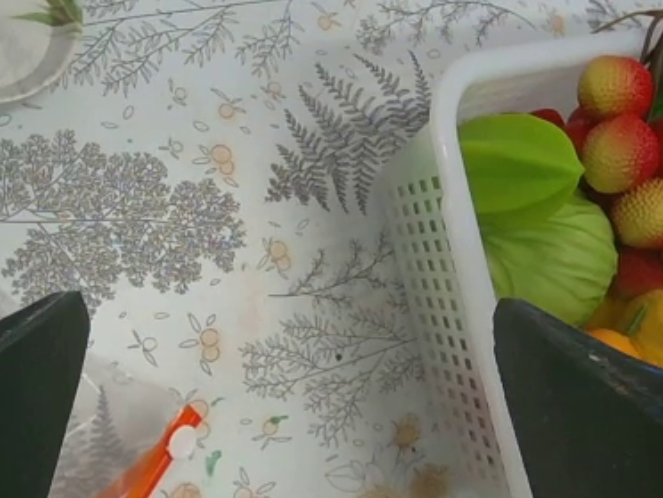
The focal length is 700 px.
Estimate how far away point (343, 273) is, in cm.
40.0
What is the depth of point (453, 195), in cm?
30.7
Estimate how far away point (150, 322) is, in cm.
34.2
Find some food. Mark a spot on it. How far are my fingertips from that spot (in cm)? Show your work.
Where the fingertips would meet: at (287, 314), depth ≈ 14.9 cm
Food: at (651, 215), depth ≈ 34.4 cm
Ahead = object depth - fingertip depth = 34.4 - 14.9 = 19.5 cm
Right of the fingertips ≈ 17.8 cm
Down from the fingertips ≈ -2.5 cm
Straight-line distance = sqrt(ahead^2 + right^2 + down^2) = sqrt(19.5^2 + 17.8^2 + (-2.5)^2) = 26.5 cm
